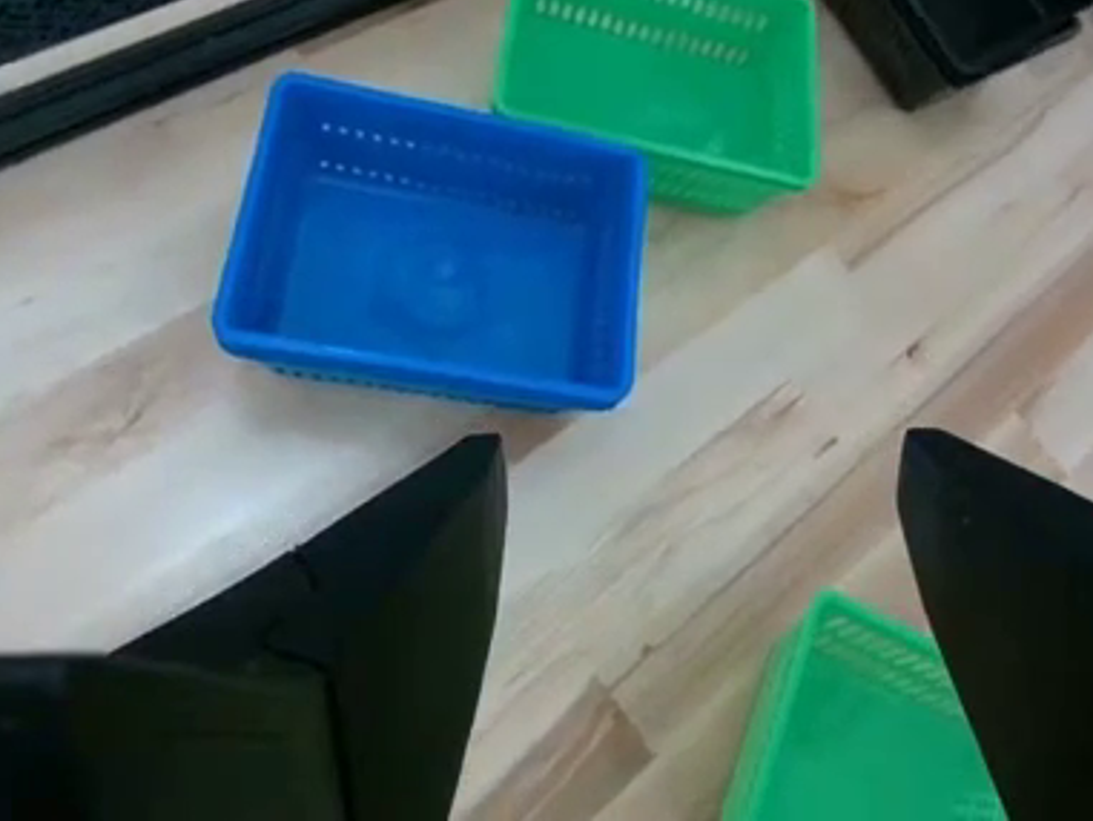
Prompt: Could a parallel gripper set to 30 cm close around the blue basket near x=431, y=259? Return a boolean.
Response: True

